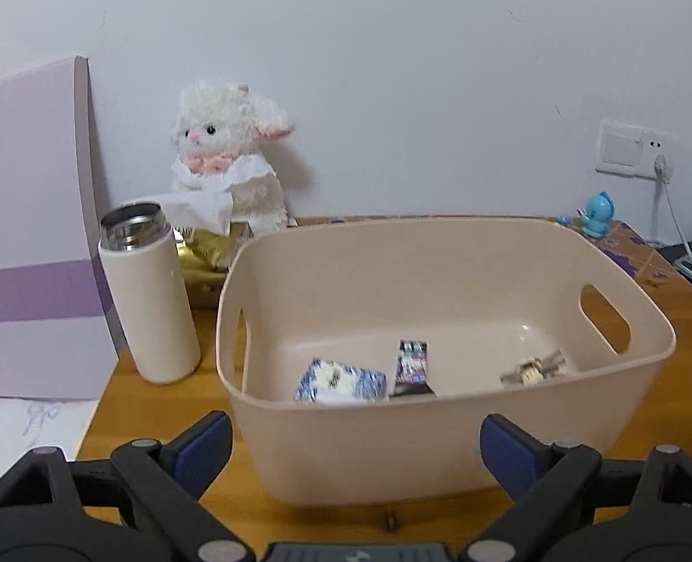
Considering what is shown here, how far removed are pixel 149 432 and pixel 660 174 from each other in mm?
838

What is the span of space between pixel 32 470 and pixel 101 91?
647 mm

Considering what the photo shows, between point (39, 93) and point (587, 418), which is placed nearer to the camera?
point (587, 418)

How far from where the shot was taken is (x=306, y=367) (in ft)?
1.315

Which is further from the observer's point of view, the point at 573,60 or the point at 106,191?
the point at 106,191

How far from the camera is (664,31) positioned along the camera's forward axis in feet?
1.755

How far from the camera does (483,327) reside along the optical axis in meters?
0.434

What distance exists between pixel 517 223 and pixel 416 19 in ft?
1.141

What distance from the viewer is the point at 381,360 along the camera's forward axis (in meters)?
0.405

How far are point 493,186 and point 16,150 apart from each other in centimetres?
72.3

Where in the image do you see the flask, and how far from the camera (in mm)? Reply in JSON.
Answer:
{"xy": [150, 301], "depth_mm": 342}

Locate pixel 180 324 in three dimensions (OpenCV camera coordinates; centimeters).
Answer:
(-14.2, 3.6, 37.3)

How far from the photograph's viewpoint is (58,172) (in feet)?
1.771

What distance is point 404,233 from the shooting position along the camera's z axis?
15.27 inches

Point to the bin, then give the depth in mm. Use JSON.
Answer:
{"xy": [442, 437], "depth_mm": 227}

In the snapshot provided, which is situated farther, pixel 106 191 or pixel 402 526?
pixel 106 191

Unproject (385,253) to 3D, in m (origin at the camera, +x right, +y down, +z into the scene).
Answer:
(0.034, -0.023, 0.394)

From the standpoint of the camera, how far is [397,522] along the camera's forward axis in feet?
0.885

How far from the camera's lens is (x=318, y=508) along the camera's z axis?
28.1 centimetres
